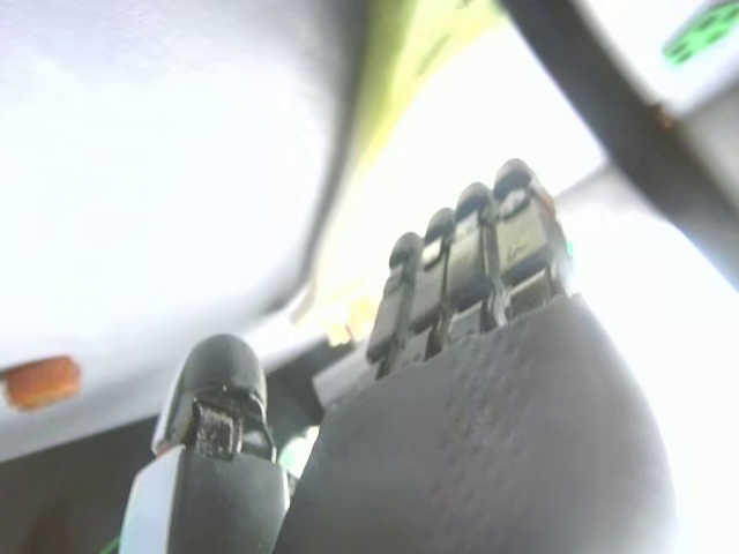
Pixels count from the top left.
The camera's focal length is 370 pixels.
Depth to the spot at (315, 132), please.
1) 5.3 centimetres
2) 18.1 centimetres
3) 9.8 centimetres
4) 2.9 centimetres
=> 2)
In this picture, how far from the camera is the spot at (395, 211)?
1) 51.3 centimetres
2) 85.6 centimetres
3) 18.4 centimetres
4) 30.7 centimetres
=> 4)
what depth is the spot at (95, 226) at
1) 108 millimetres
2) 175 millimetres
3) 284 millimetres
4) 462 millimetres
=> 2)
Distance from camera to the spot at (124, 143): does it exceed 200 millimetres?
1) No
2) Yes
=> 1)
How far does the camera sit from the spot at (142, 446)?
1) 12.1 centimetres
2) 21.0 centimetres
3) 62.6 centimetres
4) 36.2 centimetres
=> 3)
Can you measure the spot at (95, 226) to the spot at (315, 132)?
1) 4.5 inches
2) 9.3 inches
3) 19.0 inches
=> 1)
